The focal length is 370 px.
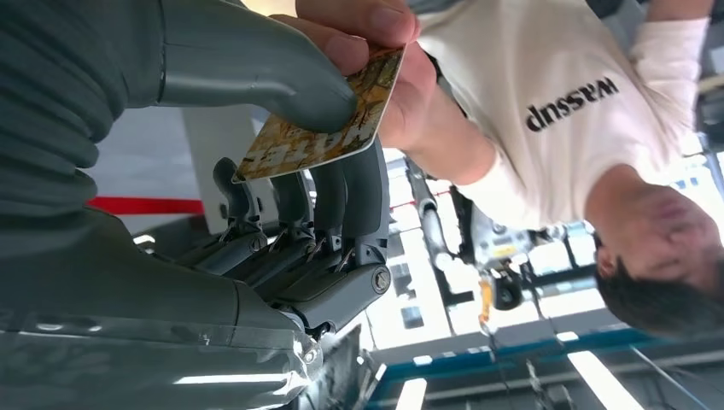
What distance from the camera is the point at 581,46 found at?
23.38 inches

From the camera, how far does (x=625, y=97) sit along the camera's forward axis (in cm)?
58.3

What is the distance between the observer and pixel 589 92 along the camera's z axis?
58.8cm

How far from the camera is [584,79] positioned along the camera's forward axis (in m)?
0.591

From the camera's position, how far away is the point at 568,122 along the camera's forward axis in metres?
0.598

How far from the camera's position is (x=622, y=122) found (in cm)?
57.8

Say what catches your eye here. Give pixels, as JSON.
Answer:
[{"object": "gold patterned card", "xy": [306, 147]}]
